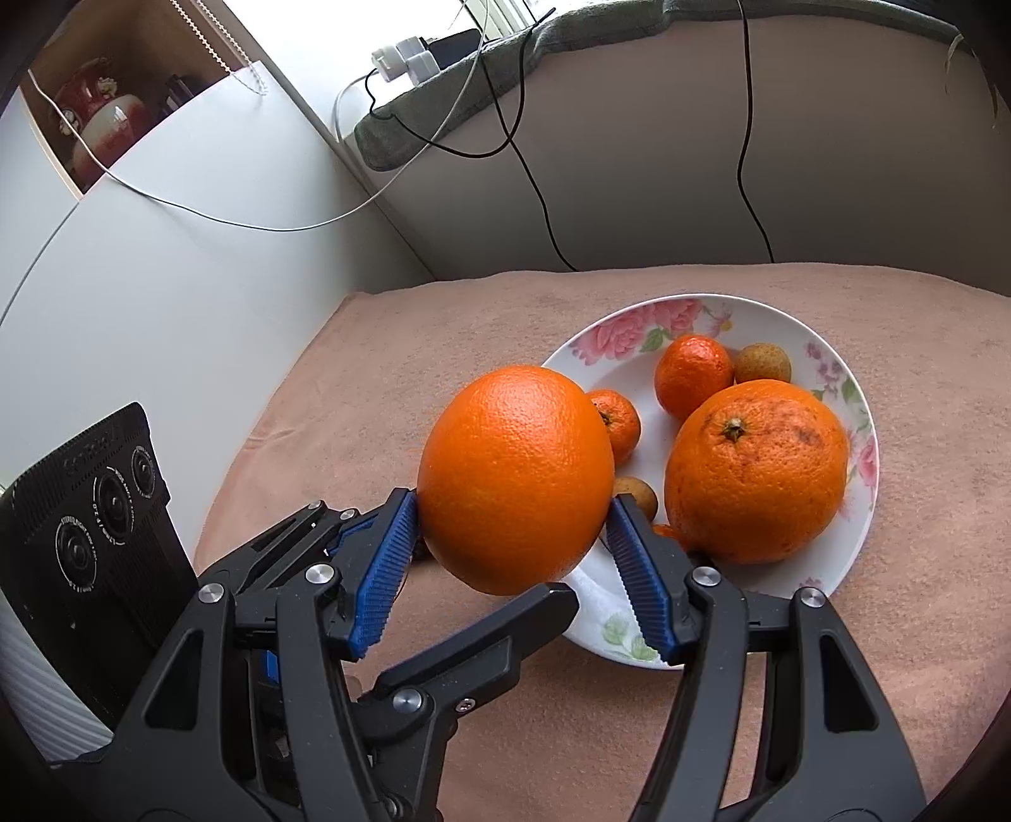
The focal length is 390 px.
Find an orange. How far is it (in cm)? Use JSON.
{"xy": [517, 463], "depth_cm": 9.9}
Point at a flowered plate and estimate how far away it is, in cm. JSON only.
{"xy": [619, 349], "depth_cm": 20.5}
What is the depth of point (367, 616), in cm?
7.0
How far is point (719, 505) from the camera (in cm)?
10.5
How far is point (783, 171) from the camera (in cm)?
24.0
